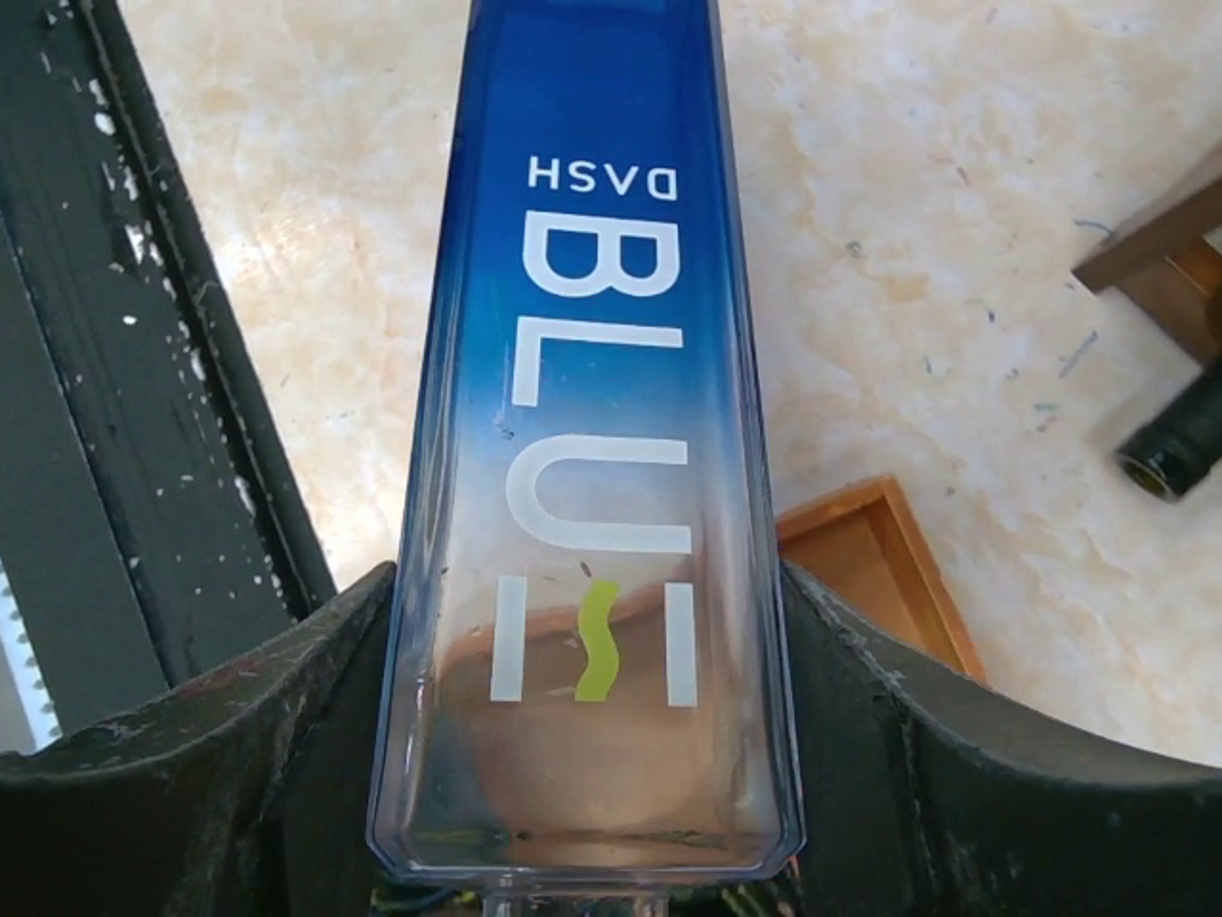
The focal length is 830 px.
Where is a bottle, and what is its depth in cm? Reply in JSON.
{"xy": [600, 383], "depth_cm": 13.8}
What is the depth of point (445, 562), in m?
0.121
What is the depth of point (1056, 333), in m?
0.344
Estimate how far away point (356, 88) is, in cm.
37.5
